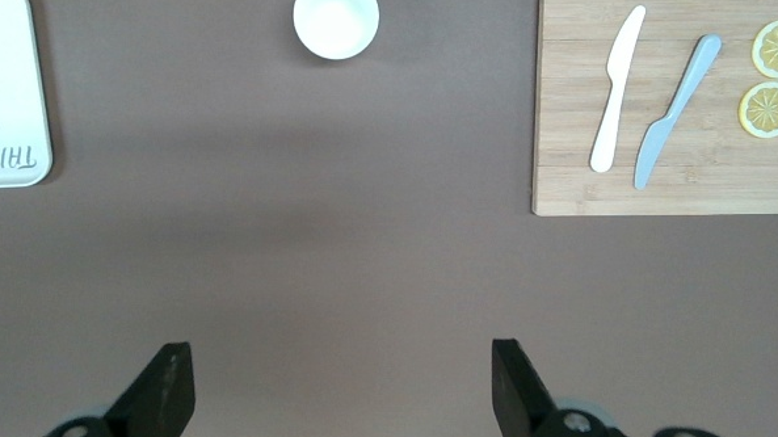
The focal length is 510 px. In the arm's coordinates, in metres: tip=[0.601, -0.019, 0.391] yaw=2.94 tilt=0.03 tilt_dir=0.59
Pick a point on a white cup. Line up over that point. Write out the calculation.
White cup: pixel (336, 5)
Going straight down, the gripper lands at: (370, 168)
Gap right in the image ≈ -0.031 m
Gap up in the image ≈ 0.168 m
Image right, in the arm's axes = (cos(yaw), sin(yaw)) = (cos(2.94), sin(2.94)) = (-0.980, 0.200)
Image up, in the arm's axes = (-sin(yaw), cos(yaw)) = (-0.200, -0.980)
Move = gap right × image right + gap up × image up = -0.031 × (-0.980, 0.200) + 0.168 × (-0.200, -0.980) = (-0.003, -0.171) m
Goal = tip + move = (0.601, -0.019) + (-0.003, -0.171) = (0.598, -0.190) m
Distance to move = √((-0.003)² + (-0.171)²) = 0.171 m
Lined up to begin with (within 0.02 m)? 0.171 ≥ 0.02, so no
